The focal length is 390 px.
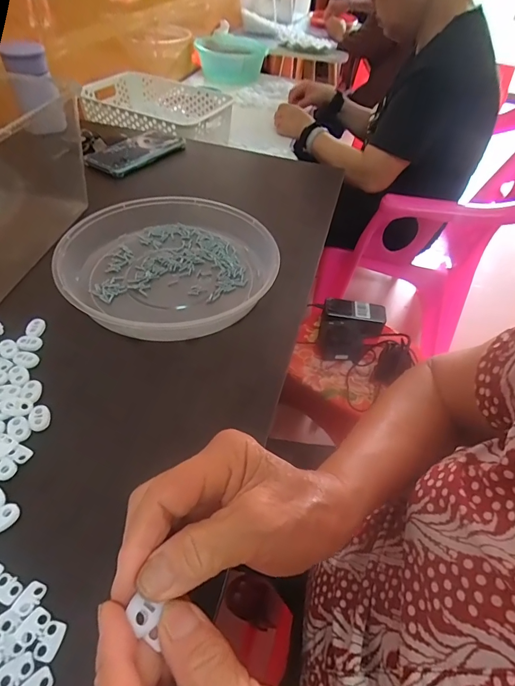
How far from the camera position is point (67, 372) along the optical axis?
1.189 ft

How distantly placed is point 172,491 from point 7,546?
0.163m

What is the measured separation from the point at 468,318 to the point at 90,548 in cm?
180.6

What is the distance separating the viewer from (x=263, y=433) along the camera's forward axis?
350 millimetres

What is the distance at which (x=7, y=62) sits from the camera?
648mm

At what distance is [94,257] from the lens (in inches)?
18.43

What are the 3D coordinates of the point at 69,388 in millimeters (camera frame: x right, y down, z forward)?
(-165, 40, 351)

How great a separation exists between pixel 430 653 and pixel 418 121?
3.723 ft

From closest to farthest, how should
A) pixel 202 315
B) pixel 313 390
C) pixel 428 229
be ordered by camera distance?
pixel 202 315 → pixel 313 390 → pixel 428 229

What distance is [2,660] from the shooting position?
0.746ft

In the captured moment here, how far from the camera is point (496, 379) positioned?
25.3cm

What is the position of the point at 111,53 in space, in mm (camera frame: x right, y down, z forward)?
(-585, -1158, 1565)

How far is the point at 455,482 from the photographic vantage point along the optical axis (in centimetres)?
23.7

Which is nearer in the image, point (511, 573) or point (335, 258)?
point (511, 573)

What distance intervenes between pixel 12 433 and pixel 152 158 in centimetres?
51.3

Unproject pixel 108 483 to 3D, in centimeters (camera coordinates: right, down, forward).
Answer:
(-11.3, 10.7, 30.6)

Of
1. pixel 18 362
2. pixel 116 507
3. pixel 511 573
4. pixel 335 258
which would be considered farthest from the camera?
pixel 335 258

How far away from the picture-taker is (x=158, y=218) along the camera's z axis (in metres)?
0.545

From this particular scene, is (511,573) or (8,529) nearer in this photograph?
(511,573)

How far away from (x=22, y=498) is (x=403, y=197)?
0.875 m

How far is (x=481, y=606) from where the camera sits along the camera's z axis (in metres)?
0.197

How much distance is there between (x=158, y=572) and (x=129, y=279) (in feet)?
1.115

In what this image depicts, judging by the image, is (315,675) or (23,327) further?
(23,327)
